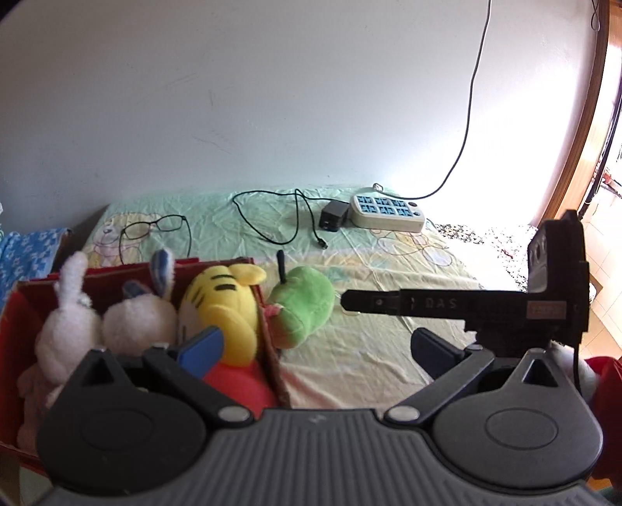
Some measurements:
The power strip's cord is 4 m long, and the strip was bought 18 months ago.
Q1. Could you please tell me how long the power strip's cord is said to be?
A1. 4 m long

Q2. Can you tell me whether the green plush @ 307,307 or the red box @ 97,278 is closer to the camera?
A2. From the camera's viewpoint, the closer of the green plush @ 307,307 and the red box @ 97,278 is the red box.

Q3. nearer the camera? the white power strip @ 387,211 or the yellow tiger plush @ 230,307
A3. Looking at the white power strip @ 387,211 and the yellow tiger plush @ 230,307, the camera sits closer to the yellow tiger plush.

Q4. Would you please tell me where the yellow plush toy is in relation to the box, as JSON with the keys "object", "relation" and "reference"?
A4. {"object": "yellow plush toy", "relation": "in", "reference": "red box"}

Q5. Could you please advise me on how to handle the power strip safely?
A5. Hold it by its plastic casing, keep it dry, and avoid pulling on its cord.

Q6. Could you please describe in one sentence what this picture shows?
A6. A black gripper is in front of a red box of plush toys, with a green plush toy beside it and a power strip and black cables lying on a patterned sheet by a pale wall.

